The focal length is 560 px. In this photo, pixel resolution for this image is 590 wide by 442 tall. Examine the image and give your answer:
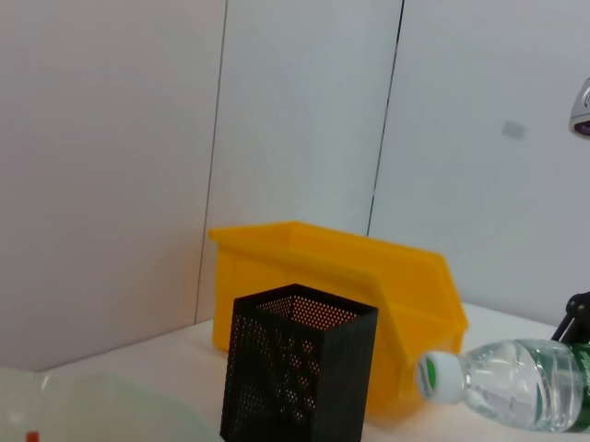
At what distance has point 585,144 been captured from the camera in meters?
0.757

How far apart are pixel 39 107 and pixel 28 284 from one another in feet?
0.441

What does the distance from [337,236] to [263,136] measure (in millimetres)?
150

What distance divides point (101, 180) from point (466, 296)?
58.5 cm

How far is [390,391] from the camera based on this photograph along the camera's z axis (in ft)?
1.411

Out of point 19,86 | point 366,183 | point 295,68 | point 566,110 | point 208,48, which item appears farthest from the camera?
point 366,183

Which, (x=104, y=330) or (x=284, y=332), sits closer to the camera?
(x=284, y=332)

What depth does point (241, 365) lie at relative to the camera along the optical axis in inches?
14.10

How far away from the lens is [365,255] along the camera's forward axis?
1.870 feet

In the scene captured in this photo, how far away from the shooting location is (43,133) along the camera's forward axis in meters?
0.421

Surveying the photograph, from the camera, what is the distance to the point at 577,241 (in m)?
0.769

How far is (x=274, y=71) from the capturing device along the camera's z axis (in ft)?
2.105

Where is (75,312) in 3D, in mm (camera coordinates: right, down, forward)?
(-179, 75, 475)

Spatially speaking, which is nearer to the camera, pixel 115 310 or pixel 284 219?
pixel 115 310

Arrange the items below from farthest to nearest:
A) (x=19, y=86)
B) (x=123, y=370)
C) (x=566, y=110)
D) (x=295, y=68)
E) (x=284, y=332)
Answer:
(x=566, y=110) → (x=295, y=68) → (x=123, y=370) → (x=19, y=86) → (x=284, y=332)

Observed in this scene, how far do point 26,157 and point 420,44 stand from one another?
63.5 cm

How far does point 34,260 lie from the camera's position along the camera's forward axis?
434 millimetres

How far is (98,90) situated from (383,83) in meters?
0.532

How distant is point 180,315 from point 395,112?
494 mm

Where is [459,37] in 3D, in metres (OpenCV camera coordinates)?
(0.250, -0.273, 0.829)

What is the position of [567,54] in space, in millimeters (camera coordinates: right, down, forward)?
(373, -226, 759)

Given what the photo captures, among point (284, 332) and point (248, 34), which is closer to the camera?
point (284, 332)

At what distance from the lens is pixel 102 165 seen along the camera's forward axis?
46.9 centimetres
